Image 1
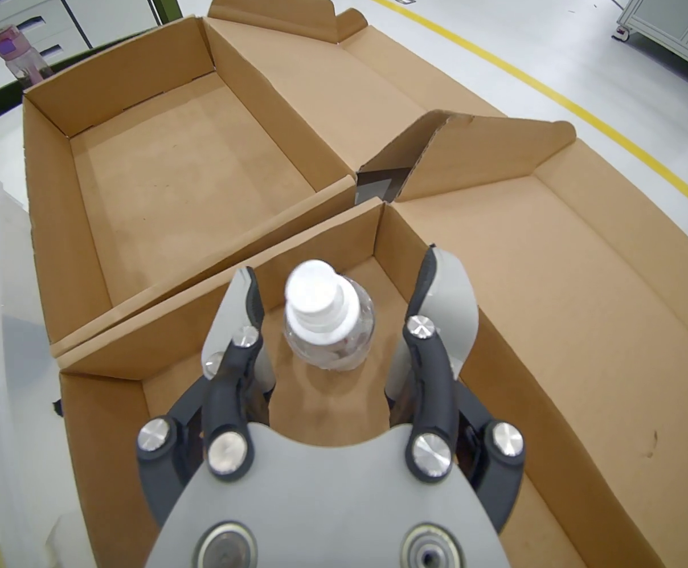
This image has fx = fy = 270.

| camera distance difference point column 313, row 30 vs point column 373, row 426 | 16.8cm |
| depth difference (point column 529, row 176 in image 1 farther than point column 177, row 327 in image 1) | 9.8cm |
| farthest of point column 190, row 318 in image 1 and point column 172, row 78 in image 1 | point column 172, row 78 in image 1 |
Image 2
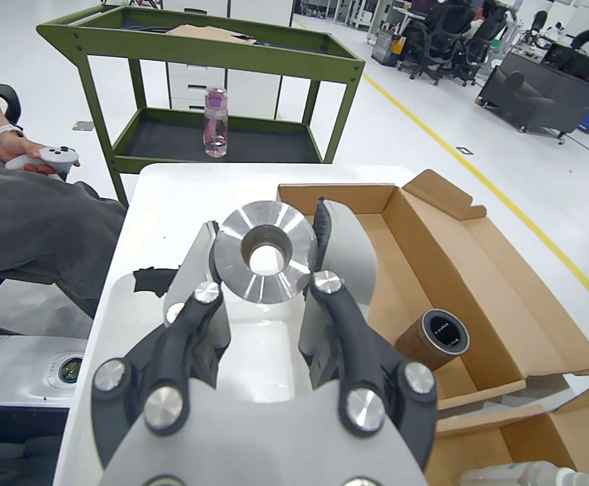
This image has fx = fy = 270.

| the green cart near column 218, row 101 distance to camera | 75.3cm |
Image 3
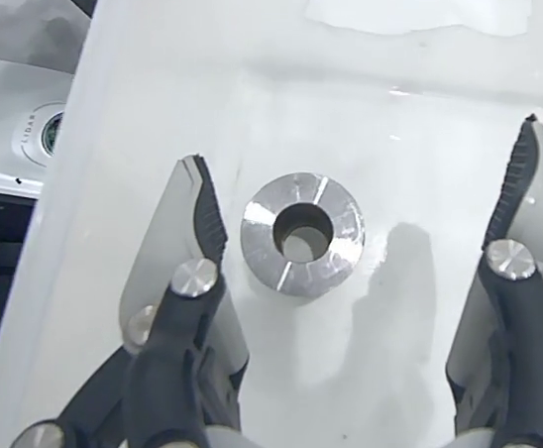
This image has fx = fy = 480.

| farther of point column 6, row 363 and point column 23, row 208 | point column 23, row 208 |
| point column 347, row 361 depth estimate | 19.1cm |
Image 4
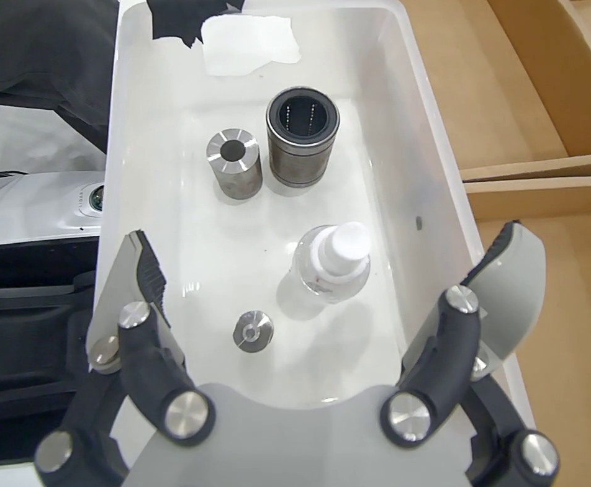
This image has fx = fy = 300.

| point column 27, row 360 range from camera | 50.3cm |
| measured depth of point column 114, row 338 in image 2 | 24.0cm |
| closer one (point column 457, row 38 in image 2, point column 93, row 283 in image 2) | point column 93, row 283 in image 2 |
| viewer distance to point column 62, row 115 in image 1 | 27.6cm |
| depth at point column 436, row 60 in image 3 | 18.1cm |
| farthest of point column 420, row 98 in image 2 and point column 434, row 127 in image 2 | point column 420, row 98 in image 2 |
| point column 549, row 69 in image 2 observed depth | 251.5cm |
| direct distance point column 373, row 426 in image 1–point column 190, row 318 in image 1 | 13.9cm |
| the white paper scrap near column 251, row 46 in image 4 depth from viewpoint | 21.9cm |
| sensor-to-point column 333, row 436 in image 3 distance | 18.7cm |
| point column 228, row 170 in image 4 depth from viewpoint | 21.0cm |
